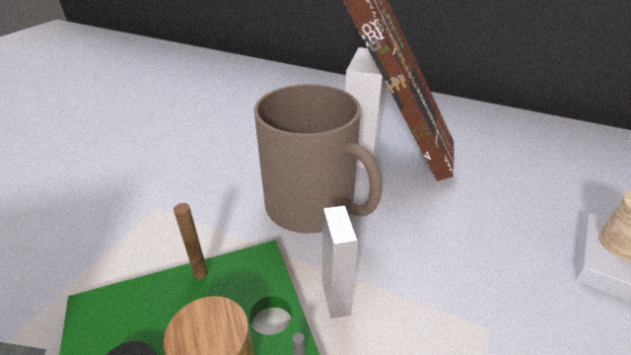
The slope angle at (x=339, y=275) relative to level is 90 deg.
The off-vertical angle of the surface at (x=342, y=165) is 0 deg.
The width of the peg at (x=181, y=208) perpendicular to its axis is 1.1 cm.
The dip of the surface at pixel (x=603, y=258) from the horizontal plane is 0 deg.
